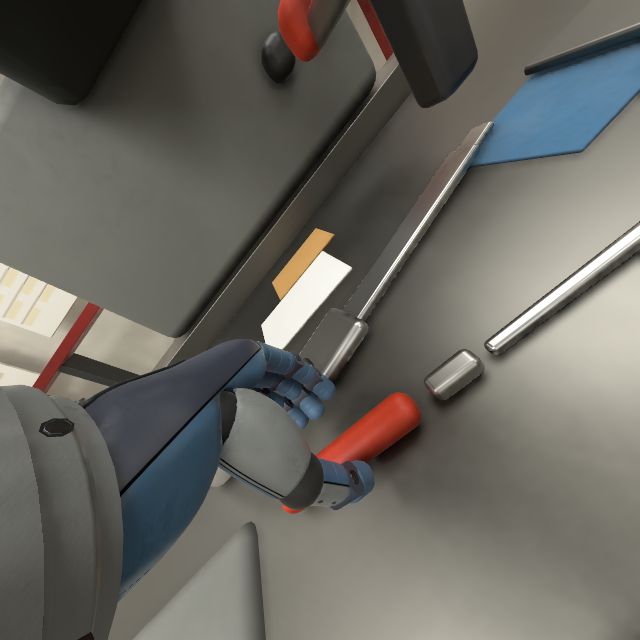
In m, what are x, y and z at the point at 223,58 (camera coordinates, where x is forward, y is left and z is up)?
(0.353, 0.149, 0.403)

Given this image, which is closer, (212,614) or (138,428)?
(138,428)

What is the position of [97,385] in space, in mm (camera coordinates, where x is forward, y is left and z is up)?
(2808, 2724, -802)

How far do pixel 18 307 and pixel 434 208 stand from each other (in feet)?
10.939

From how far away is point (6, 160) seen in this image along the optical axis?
329 mm

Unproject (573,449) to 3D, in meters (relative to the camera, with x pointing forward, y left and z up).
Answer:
(0.086, -0.095, -0.048)

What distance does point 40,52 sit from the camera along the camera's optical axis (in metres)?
0.241

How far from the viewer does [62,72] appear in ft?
0.900

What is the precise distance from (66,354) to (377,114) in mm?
2886

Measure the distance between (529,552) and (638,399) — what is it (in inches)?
2.61

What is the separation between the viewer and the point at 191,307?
1.640ft

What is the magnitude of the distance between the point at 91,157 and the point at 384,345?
0.517 meters

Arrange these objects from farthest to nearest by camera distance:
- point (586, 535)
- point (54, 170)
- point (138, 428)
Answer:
point (54, 170) → point (586, 535) → point (138, 428)

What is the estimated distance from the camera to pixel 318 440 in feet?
0.563

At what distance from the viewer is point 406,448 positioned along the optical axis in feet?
0.414

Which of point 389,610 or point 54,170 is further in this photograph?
point 54,170

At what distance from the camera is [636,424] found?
79mm

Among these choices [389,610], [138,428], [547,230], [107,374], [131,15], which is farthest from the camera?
[107,374]

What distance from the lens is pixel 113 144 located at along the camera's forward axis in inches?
14.01

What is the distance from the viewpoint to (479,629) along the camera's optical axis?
0.263 feet

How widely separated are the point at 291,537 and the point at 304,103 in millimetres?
587

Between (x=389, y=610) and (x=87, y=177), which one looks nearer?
(x=389, y=610)

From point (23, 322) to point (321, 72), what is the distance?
10.611 ft
